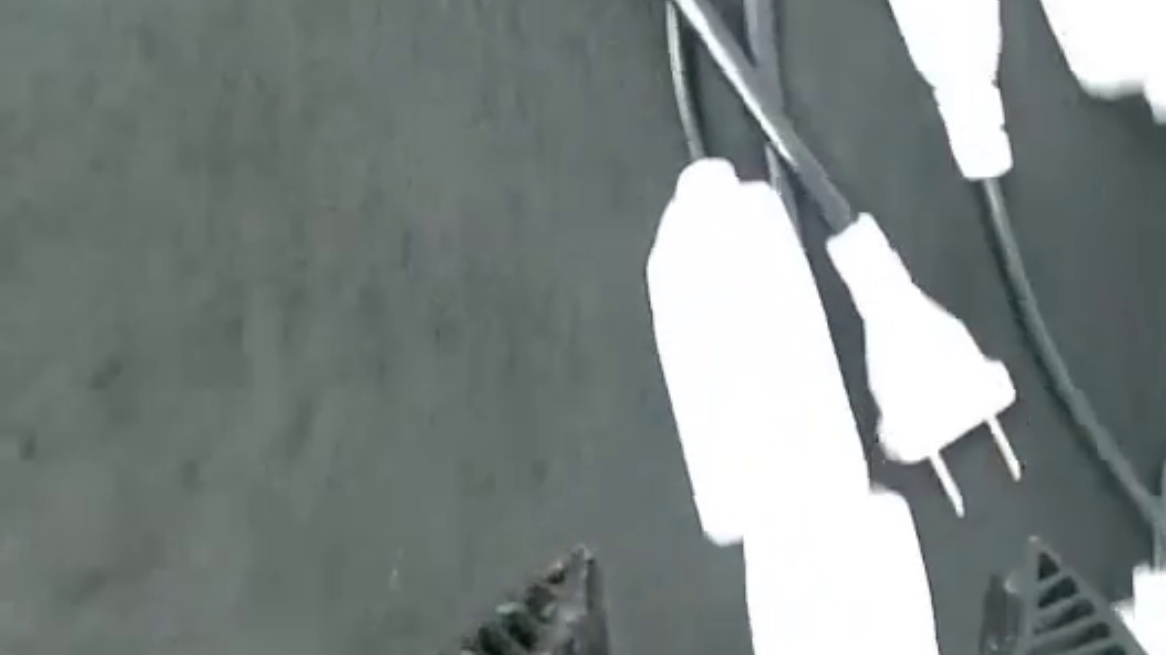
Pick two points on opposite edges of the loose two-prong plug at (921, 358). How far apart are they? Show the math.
Real size ≈ 2.1 cm
Opposite edges: (874, 402), (961, 323)
Size in pixels = √((961 - 874)² + (402 - 323)²) = 118 px
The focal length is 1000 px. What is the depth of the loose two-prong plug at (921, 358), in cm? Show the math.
Distance from the camera = focal length · real size / size in pixels = 1000 · 2.1 / 118 = 17.8 cm
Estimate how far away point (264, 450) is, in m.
0.169
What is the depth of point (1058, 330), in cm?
19.5
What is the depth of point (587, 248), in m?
0.173
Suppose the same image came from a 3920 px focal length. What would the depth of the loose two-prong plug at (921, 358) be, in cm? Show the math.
Distance from the camera = focal length · real size / size in pixels = 3920 · 2.1 / 118 = 69.8 cm
